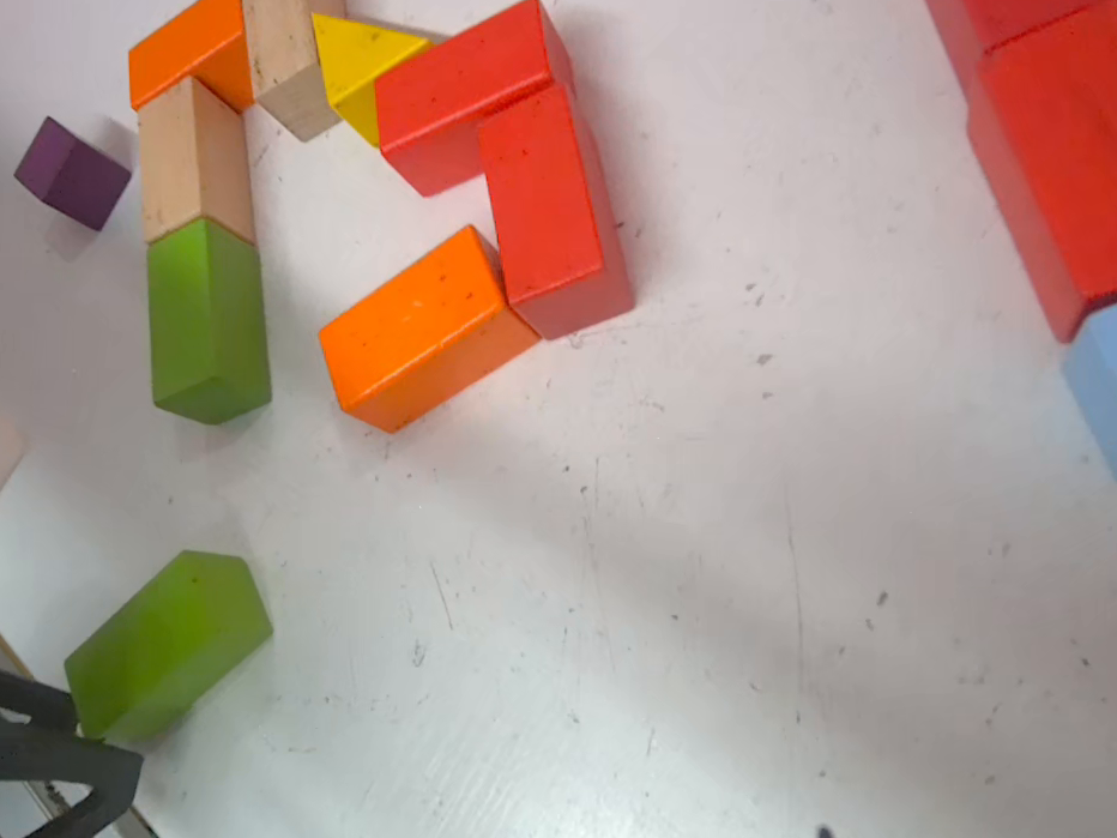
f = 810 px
length (the orange wooden brick at [432, 332]):
6.0cm
sensor-to-green brick at [185, 632] distance:
25.9cm
range the green brick at [185, 632] to the orange wooden brick at [432, 332]:
12.1cm
depth at the orange wooden brick at [432, 332]:
23.9cm
